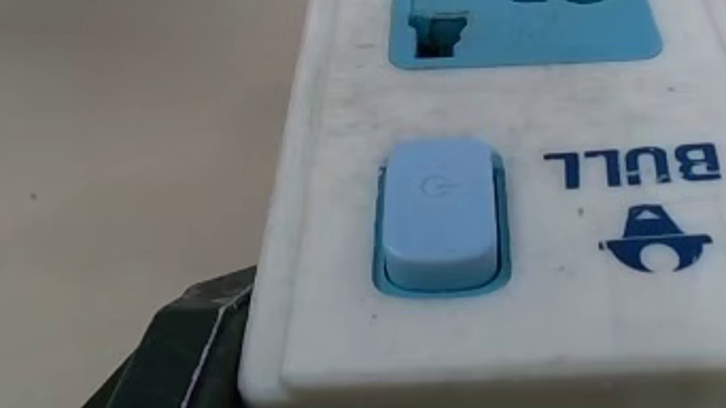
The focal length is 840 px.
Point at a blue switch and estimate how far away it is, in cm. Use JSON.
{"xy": [440, 200], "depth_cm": 7.5}
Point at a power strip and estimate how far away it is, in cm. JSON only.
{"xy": [552, 292], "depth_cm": 7.2}
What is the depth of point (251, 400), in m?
0.07
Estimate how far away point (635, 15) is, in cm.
10.1
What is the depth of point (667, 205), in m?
0.08
